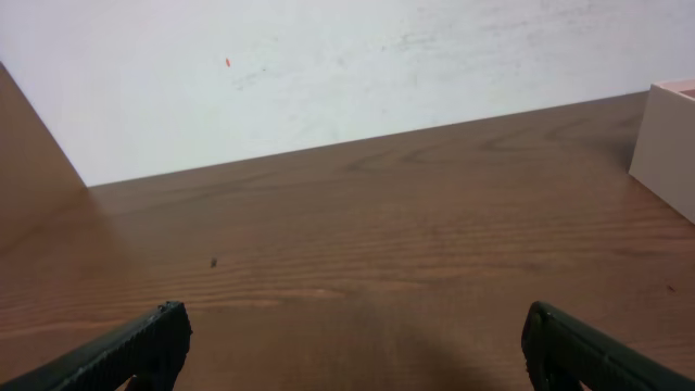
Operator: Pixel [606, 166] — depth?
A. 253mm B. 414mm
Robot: B
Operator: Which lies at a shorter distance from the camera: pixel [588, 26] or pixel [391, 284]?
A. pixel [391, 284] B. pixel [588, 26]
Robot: A
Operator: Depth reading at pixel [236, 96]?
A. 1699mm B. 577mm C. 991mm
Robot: B
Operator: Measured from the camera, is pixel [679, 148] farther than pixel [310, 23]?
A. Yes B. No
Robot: B
